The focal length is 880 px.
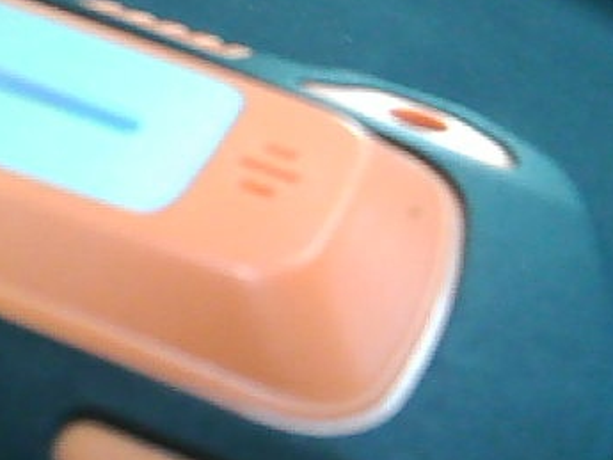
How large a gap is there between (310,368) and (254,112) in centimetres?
2.6

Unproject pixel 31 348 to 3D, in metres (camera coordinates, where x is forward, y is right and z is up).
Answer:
(0.053, -0.017, -0.007)

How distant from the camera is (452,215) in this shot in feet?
0.23

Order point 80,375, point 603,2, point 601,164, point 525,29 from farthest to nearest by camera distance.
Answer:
point 603,2 → point 525,29 → point 601,164 → point 80,375

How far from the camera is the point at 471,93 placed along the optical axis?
1.776 ft

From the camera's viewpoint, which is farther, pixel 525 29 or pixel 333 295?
pixel 525 29

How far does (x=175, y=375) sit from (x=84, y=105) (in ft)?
0.08

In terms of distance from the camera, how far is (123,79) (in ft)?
0.24

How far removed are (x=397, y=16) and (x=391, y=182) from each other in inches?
20.61

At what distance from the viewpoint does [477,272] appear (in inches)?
2.58

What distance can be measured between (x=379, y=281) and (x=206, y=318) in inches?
0.50

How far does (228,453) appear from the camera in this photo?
53mm

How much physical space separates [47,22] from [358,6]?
0.51m

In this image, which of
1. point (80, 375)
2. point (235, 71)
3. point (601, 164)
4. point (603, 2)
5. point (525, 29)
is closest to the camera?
point (80, 375)

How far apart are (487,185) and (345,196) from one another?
13 millimetres

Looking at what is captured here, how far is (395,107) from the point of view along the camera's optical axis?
0.08m

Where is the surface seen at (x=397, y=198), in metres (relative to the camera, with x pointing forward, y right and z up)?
(0.069, 0.007, 0.002)

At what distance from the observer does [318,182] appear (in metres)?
0.07

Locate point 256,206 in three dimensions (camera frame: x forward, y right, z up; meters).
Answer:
(0.064, -0.004, 0.002)

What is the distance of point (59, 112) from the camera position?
67mm

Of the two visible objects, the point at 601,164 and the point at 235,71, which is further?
the point at 601,164

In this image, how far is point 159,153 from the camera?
0.216ft
